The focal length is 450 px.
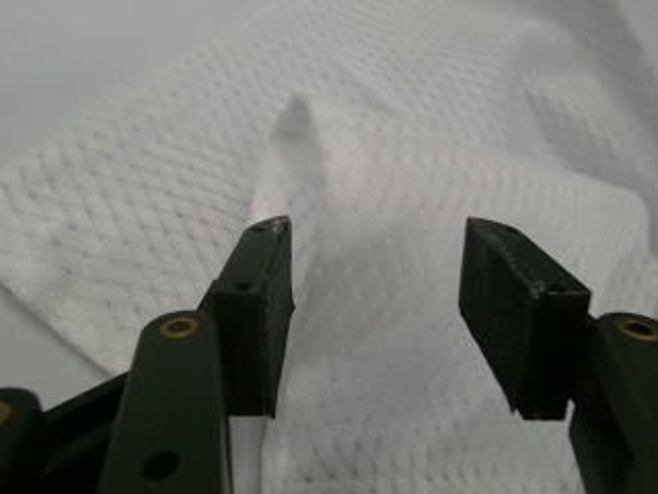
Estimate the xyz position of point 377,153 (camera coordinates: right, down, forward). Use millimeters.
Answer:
(19, -36, 174)

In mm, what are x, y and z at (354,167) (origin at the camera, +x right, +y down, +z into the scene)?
(10, -29, 166)

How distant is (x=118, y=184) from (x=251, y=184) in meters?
0.042

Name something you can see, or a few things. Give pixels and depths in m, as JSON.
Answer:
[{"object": "cloth", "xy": [391, 186], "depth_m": 0.170}]

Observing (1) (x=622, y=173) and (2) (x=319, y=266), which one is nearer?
(2) (x=319, y=266)

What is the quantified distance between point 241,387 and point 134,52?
13.8 centimetres

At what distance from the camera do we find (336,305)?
0.472ft

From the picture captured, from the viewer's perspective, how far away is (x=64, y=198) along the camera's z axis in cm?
13.3

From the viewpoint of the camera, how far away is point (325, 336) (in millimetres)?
138

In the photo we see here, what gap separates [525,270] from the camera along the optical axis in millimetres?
81

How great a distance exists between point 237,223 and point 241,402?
75mm

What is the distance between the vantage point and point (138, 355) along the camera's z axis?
6.5 cm

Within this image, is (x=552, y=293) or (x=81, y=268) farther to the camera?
(x=81, y=268)

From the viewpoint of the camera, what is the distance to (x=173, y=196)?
0.144 meters

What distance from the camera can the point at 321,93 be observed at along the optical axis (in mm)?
184

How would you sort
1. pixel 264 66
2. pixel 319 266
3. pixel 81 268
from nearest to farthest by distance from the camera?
1. pixel 81 268
2. pixel 319 266
3. pixel 264 66

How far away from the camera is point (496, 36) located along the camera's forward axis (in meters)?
0.251

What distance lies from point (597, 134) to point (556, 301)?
0.706ft
